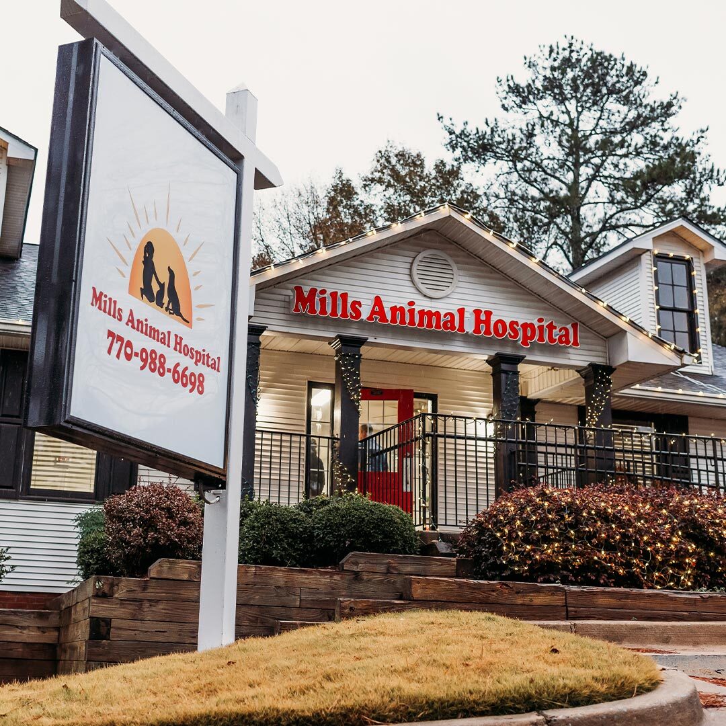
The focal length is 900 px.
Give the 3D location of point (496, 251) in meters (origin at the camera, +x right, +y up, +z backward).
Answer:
(2.03, 1.70, -13.69)

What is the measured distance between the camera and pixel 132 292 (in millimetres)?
4758

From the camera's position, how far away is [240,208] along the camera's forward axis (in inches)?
241

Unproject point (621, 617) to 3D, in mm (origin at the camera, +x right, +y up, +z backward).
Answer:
(2324, -2288, -8078)

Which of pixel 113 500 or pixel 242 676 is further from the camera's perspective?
pixel 113 500

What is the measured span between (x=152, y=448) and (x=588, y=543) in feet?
18.0

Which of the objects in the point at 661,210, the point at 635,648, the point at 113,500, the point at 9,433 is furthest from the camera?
the point at 661,210

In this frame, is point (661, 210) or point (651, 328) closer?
point (651, 328)

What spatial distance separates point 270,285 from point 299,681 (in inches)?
345

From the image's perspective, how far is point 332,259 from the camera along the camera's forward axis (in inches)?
508

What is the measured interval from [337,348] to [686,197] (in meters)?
20.3

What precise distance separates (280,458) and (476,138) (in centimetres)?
2061

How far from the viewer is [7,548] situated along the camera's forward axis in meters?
11.8

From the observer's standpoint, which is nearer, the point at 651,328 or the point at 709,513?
the point at 709,513

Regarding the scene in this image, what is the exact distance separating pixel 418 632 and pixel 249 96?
12.6 feet

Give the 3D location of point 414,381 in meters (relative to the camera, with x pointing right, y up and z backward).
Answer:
(0.90, -0.32, -15.73)

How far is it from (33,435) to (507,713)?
1073 centimetres

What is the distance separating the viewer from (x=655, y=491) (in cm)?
1090

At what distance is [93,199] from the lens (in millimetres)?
4434

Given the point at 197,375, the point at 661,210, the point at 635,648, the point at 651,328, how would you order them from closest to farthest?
the point at 197,375, the point at 635,648, the point at 651,328, the point at 661,210

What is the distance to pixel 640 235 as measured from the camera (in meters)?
18.0

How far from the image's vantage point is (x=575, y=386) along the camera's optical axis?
15.7 meters

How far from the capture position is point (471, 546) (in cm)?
939
